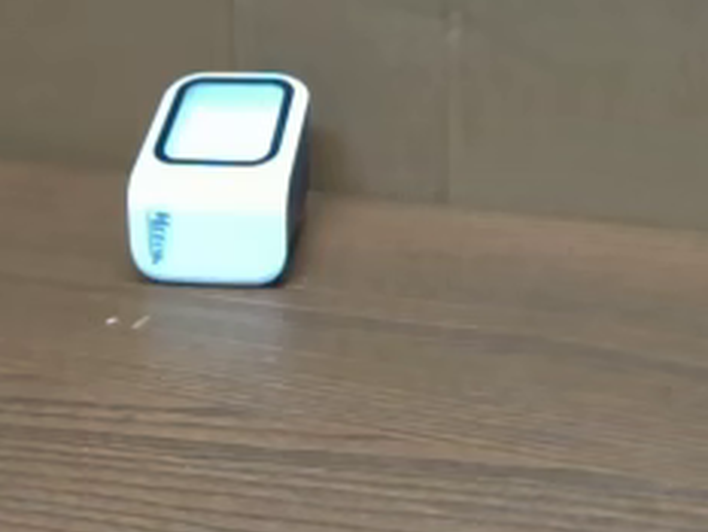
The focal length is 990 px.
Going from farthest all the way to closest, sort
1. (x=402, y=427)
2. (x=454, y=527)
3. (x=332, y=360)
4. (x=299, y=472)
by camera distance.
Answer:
(x=332, y=360) → (x=402, y=427) → (x=299, y=472) → (x=454, y=527)

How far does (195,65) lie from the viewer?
0.679 meters

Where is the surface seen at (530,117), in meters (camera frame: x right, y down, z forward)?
(0.111, -0.093, 0.614)

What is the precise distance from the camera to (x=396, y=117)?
25.35 inches

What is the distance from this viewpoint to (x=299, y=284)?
55.5 centimetres

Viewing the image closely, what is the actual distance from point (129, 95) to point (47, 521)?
1.293 ft

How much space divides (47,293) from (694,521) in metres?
0.361

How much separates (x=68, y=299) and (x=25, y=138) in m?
0.259

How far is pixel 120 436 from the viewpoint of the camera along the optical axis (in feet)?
1.417

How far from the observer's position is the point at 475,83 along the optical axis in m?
0.617

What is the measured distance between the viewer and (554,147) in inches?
24.34

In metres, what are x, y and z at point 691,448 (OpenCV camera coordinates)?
(0.143, 0.077, 0.416)

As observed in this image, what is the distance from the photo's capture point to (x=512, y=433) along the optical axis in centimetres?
42.7

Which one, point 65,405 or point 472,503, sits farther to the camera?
point 65,405

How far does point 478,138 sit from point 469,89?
0.032m

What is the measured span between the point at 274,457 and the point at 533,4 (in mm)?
322

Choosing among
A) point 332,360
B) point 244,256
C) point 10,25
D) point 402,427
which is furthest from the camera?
point 10,25

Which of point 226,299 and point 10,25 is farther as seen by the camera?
point 10,25

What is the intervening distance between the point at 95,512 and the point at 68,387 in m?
0.094

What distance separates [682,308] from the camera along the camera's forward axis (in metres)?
0.521

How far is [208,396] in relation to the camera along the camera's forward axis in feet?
1.507

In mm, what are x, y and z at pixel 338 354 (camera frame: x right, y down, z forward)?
(-7, 44, 490)

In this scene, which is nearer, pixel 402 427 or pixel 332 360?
pixel 402 427
